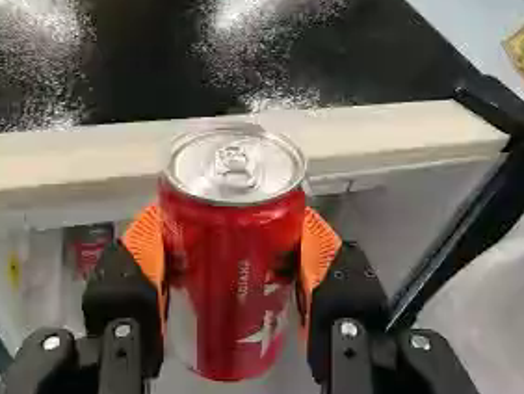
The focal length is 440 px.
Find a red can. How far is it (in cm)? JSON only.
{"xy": [229, 188], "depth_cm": 16.4}
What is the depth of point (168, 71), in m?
0.361
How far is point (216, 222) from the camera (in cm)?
16.1
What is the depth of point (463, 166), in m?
0.385
